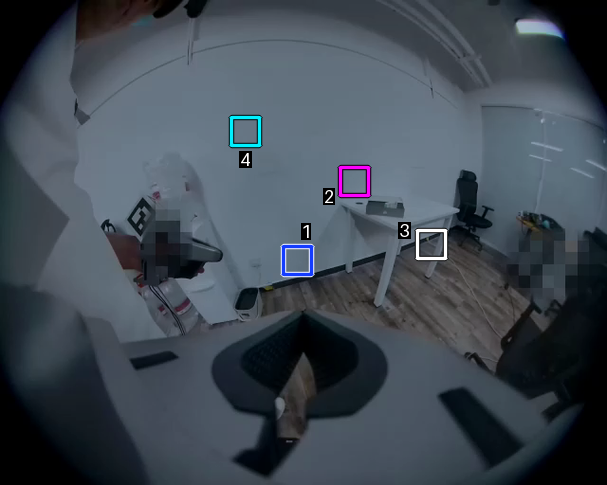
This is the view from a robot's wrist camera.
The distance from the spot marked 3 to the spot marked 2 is 64 inches.
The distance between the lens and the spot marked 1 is 51 inches.
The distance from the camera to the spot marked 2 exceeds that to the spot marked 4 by 14 inches.
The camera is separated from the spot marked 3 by 66 inches.
